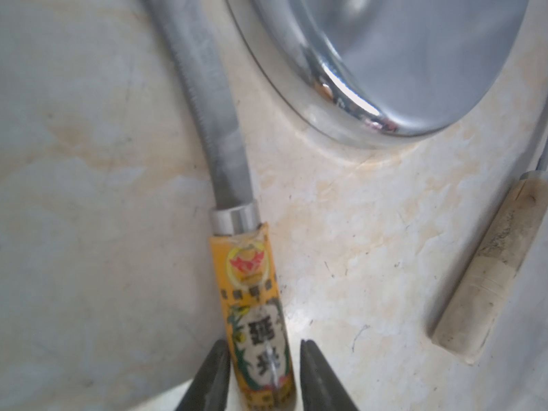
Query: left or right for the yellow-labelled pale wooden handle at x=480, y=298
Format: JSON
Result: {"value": "right"}
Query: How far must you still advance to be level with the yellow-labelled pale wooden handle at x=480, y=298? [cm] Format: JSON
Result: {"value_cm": 3.9}
